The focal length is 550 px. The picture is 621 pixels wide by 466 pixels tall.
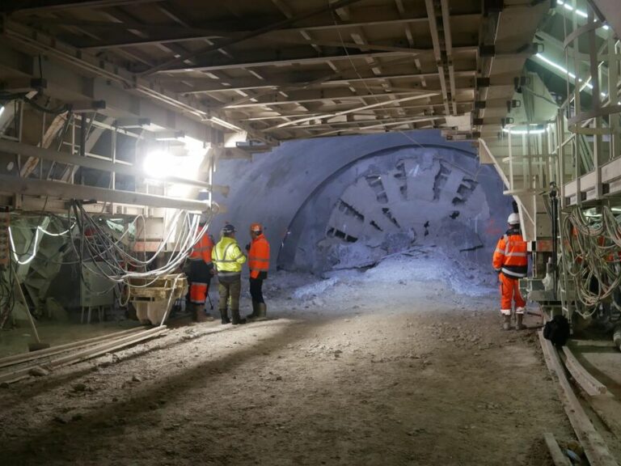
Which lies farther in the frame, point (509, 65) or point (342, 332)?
point (342, 332)

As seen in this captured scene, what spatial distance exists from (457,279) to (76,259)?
8.89m

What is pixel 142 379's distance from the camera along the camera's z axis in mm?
6053

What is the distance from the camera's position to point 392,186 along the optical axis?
1654 cm

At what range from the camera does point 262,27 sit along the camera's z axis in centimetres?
522

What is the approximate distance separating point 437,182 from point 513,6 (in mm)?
12190

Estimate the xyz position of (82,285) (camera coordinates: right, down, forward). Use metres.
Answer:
(-4.12, 0.96, 10.35)

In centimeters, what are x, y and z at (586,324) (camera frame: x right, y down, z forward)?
(405, 135, 784)

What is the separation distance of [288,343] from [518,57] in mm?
4804

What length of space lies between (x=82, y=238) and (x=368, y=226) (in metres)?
10.9

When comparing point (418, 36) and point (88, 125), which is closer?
point (418, 36)

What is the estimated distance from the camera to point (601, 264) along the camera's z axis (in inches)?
237

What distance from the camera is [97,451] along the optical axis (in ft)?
13.4

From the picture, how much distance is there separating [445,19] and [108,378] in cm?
499

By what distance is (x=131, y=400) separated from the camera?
209 inches

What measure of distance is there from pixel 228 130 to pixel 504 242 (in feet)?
16.1

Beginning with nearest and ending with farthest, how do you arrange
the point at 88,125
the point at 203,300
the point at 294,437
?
1. the point at 294,437
2. the point at 88,125
3. the point at 203,300

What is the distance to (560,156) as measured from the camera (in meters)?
6.60

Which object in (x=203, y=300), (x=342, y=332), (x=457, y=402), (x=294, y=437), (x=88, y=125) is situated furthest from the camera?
(x=203, y=300)

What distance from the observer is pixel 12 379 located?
19.5 ft

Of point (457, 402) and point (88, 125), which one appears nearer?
point (457, 402)

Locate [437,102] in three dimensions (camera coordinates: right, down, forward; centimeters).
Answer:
(177, -183, 763)

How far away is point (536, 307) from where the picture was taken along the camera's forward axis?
11344mm
